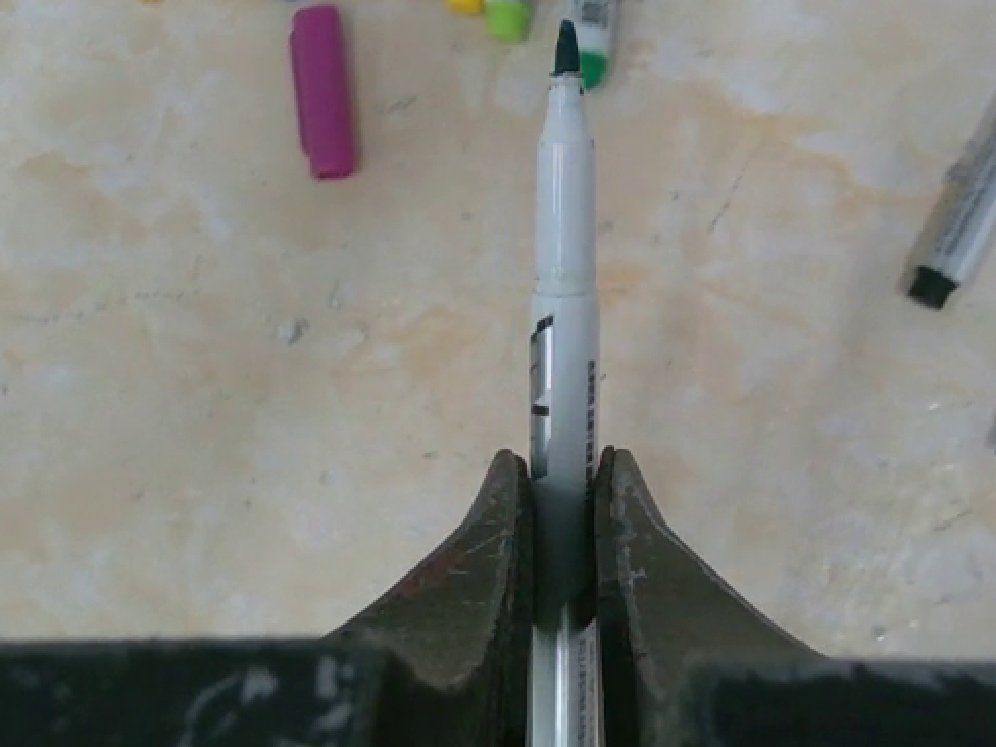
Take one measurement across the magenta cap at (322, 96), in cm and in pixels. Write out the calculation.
True span ≈ 4.2 cm
Edge pixels: (312, 6), (332, 176)
Span in pixels = √((332 − 312)² + (176 − 6)²) = 171 px
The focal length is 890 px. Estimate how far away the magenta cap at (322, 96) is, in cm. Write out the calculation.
Depth = focal length × true span ÷ span in pixels = 890 × 4.2 ÷ 171 = 21.9 cm
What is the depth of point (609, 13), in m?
0.210
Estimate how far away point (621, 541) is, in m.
0.101
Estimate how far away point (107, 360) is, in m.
0.235
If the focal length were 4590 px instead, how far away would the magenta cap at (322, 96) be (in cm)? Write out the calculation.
Depth = focal length × true span ÷ span in pixels = 4590 × 4.2 ÷ 171 = 112.7 cm
